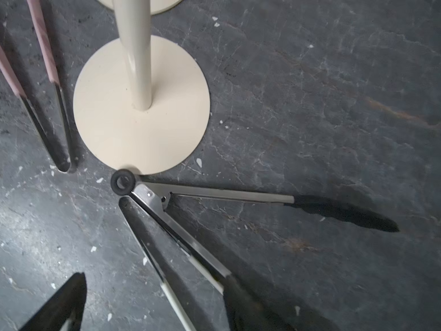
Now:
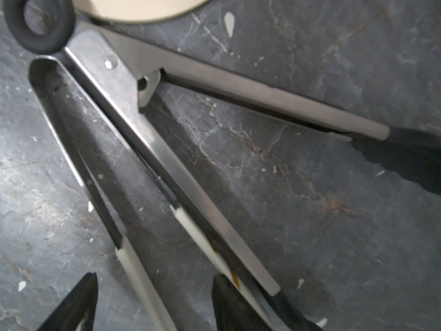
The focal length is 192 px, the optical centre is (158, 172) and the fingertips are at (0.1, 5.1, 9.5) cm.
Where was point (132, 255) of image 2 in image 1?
[169, 289]
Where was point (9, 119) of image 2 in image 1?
[106, 222]
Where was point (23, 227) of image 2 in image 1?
[111, 277]
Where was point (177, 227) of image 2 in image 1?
[194, 270]
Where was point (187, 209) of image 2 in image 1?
[196, 257]
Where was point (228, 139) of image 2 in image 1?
[212, 214]
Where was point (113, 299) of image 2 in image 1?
[162, 327]
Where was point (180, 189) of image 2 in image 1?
[190, 246]
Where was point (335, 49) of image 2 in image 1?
[258, 160]
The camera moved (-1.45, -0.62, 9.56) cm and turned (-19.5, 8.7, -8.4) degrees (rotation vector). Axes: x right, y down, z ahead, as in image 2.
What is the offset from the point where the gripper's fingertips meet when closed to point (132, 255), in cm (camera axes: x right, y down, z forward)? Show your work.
In image 1: (169, 289)
Lens distortion: small, but non-square pixels can throw off triangulation
Depth ~ 10.6 cm
Right of the camera ~ -1.4 cm
Down from the camera ~ 4.3 cm
From the fingertips = (right, down, depth) - fingertips = (-1.4, 4.3, 10.6) - (0.1, 5.1, 9.5) = (-1.5, -0.8, 1.1) cm
Between the fingers? maybe
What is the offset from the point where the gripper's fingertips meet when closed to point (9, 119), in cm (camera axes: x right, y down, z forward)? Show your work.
In image 1: (106, 222)
Lens distortion: small
Corrected for the turn = (106, 222) rotated by (19.5, -8.7, 8.4) degrees = (72, 146)
Disparity in x = 72 - 9 = 63 px
Pixels from centre = 72 - 158 = -86 px
Depth = (focal length * move right - pixels from centre * move ahead) / disparity = (192 * (-1.45) - (-86) * 9.56) / 63 = (-278.4 - (-822.16)) / 63 = 543.76 / 63 = 8.6 cm
Right of the camera ~ -6.7 cm
Down from the camera ~ -2.2 cm
From the fingertips = (right, down, depth) - fingertips = (-6.7, -2.2, 8.6) - (0.1, 5.1, 9.5) = (-6.8, -7.3, -0.9) cm
Between the fingers? no
